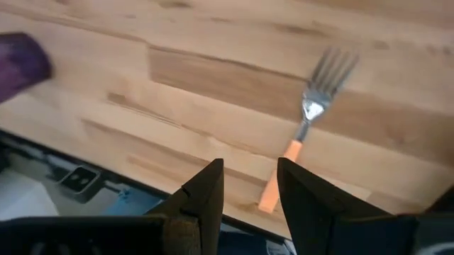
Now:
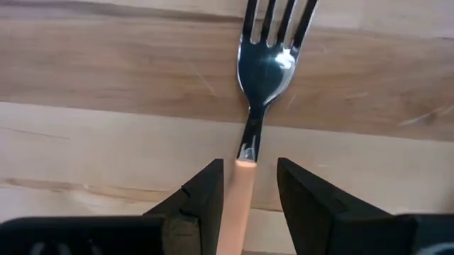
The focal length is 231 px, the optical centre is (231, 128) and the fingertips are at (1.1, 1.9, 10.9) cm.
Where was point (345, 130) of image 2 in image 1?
[352, 138]
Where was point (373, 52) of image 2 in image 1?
[373, 103]
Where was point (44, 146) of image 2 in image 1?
[204, 113]
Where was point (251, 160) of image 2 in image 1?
[299, 141]
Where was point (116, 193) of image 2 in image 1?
[231, 142]
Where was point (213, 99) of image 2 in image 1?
[287, 110]
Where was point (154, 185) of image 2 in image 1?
[250, 143]
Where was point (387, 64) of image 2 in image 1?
[380, 110]
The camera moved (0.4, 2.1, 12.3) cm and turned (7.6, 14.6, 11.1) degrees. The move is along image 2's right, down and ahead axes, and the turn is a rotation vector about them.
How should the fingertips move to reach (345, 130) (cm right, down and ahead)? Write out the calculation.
Same point in image 1: (352, 138)
Lens distortion: small
With the camera's turn undone = (352, 138) rotated by (-7.6, -14.6, -11.1) degrees = (288, 150)
Disparity in x = 288 − 345 = -57 px
Pixels from centre = 288 − 231 = 57 px
Depth = (focal length × move right − pixels from centre × move ahead) ÷ disparity = (231 × 0.4 − 57 × 12.3) ÷ (-57) = (92.4 − 701.1) ÷ (-57) = -608.7 ÷ (-57) = 10.7 cm
Right of the camera = (x − centre x) × depth ÷ focal length = (345 − 231) × 10.7 ÷ 231 = 5.3 cm
Down from the camera = (y − centre y) × depth ÷ focal length = (130 − 128) × 10.7 ÷ 231 = 0.1 cm
Offset = (right, down, depth) − fingertips = (5.3, 0.1, 10.7) − (1.1, 1.9, 10.9) = (4.2, -1.8, -0.2) cm
Between the fingers? maybe
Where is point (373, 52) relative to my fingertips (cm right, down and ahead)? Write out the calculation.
Same point in image 1: (373, 103)
Lens distortion: small
With the camera's turn undone = (373, 103) rotated by (-7.6, -14.6, -11.1) degrees = (297, 116)
Disparity in x = 297 − 373 = -76 px
Pixels from centre = 297 − 231 = 66 px
Depth = (focal length × move right − pixels from centre × move ahead) ÷ disparity = (231 × 0.4 − 66 × 12.3) ÷ (-76) = (92.4 − 811.8) ÷ (-76) = -719.4 ÷ (-76) = 9.5 cm
Right of the camera = (x − centre x) × depth ÷ focal length = (373 − 231) × 9.5 ÷ 231 = 5.8 cm
Down from the camera = (y − centre y) × depth ÷ focal length = (52 − 128) × 9.5 ÷ 231 = -3.1 cm
Offset = (right, down, depth) − fingertips = (5.8, -3.1, 9.5) − (1.1, 1.9, 10.9) = (4.7, -5.0, -1.4) cm
Between the fingers? no
